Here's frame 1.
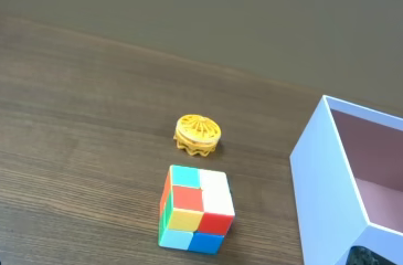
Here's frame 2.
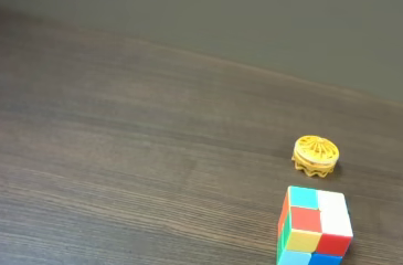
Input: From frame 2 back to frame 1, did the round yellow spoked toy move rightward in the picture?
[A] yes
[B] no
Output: [B]
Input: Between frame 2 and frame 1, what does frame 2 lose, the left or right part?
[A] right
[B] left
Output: [A]
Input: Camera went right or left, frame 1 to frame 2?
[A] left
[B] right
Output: [A]
